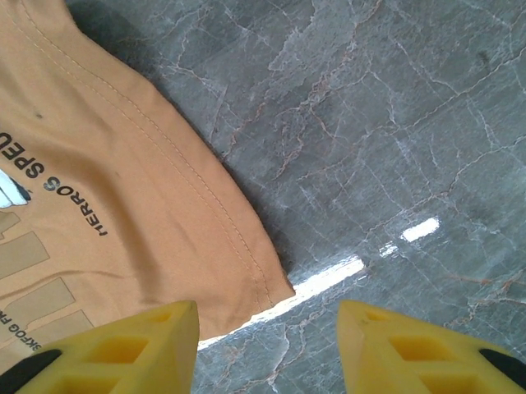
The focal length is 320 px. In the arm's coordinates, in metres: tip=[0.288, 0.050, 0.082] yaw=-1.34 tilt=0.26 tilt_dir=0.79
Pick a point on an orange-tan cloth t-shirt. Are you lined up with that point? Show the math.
Orange-tan cloth t-shirt: pixel (125, 221)
Spot straight below the gripper: (286, 233)
Offset right in the picture ~ -0.080 m
Offset up in the picture ~ 0.005 m
Picture right, in the arm's axes = (cos(yaw), sin(yaw)) = (cos(-1.34), sin(-1.34)) = (0.229, -0.973)
Picture up, in the arm's axes = (-sin(yaw), cos(yaw)) = (0.973, 0.229)
Move = offset right * picture right + offset up * picture up = -0.080 * (0.229, -0.973) + 0.005 * (0.973, 0.229) = (-0.013, 0.079) m
Goal = tip + move = (0.288, 0.050) + (-0.013, 0.079) = (0.275, 0.129) m
Length of the move = sqrt((-0.013)**2 + 0.079**2) = 0.080 m
Lined up (within 0.02 m)? 0.080 >= 0.02, so no
